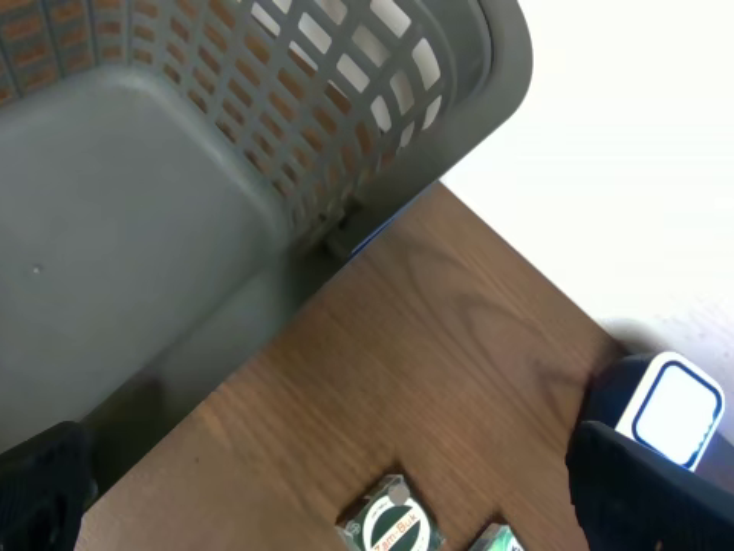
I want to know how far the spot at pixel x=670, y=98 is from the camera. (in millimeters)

It's about 385 millimeters away.

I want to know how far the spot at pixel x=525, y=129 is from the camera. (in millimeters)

It's about 469 millimeters away.

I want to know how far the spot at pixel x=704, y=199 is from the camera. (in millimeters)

It's about 425 millimeters away.

